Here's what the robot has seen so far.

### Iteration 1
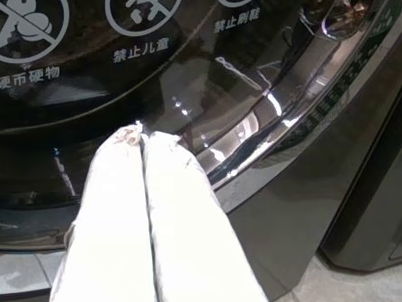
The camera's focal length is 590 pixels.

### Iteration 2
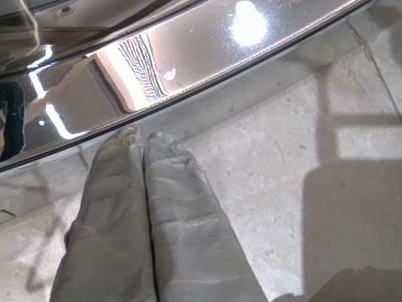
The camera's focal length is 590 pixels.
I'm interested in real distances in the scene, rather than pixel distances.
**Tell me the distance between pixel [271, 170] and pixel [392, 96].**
roughly 15.8 centimeters

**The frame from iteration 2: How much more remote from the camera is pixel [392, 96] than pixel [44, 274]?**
roughly 9.9 centimeters

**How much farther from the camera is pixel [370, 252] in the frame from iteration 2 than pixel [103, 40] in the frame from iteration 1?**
30.9 centimeters

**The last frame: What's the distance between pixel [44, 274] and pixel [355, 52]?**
roughly 42.2 centimeters

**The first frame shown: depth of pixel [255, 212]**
roughly 63.0 centimeters

